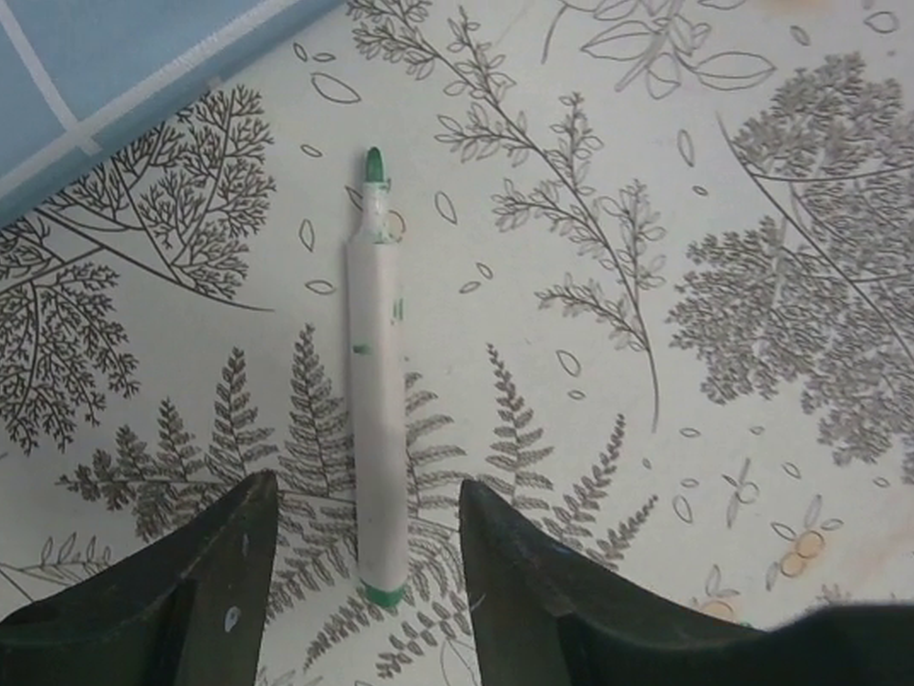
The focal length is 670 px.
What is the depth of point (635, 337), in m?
0.175
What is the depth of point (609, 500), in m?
0.188
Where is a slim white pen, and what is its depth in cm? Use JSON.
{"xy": [376, 306], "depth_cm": 15.2}
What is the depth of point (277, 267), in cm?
15.5
